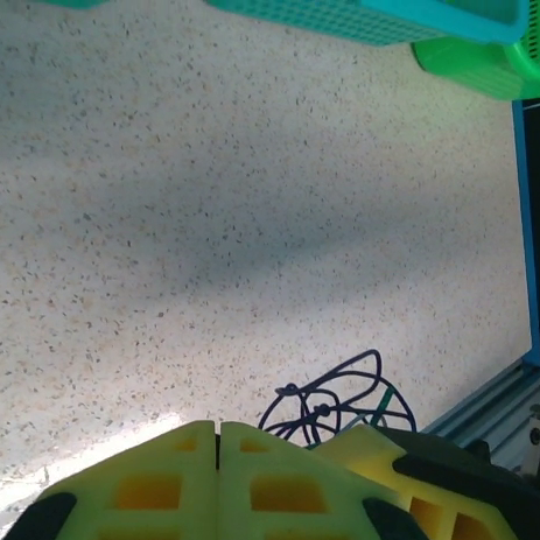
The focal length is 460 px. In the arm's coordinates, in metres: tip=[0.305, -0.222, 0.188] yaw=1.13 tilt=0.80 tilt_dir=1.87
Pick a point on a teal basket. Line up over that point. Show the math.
Teal basket: at (373, 22)
Going straight down, the gripper lands at: (16, 355)
Offset right in the image ≈ 0.217 m
Offset up in the image ≈ 0.222 m
Image right, in the arm's axes = (cos(yaw), sin(yaw)) = (cos(1.13), sin(1.13)) = (0.427, 0.904)
Image up, in the arm's axes = (-sin(yaw), cos(yaw)) = (-0.904, 0.427)
Move = offset right * image right + offset up * image up = 0.217 * (0.427, 0.904) + 0.222 * (-0.904, 0.427) = (-0.108, 0.291) m
Target = tip + move = (0.305, -0.222) + (-0.108, 0.291) = (0.197, 0.069) m
Length of the move = sqrt((-0.108)^2 + 0.291^2) = 0.310 m
Already lined up (within 0.02 m)? 0.310 >= 0.02, so no
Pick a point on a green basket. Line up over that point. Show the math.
Green basket: at (530, 63)
Going straight down, the gripper lands at: (16, 355)
Offset right in the image ≈ 0.364 m
Offset up in the image ≈ 0.219 m
Image right, in the arm's axes = (cos(yaw), sin(yaw)) = (cos(1.13), sin(1.13)) = (0.427, 0.904)
Image up, in the arm's axes = (-sin(yaw), cos(yaw)) = (-0.904, 0.427)
Move = offset right * image right + offset up * image up = 0.364 * (0.427, 0.904) + 0.219 * (-0.904, 0.427) = (-0.043, 0.423) m
Target = tip + move = (0.305, -0.222) + (-0.043, 0.423) = (0.262, 0.201) m
Length of the move = sqrt((-0.043)^2 + 0.423^2) = 0.425 m
Already lined up (within 0.02 m)? 0.425 >= 0.02, so no
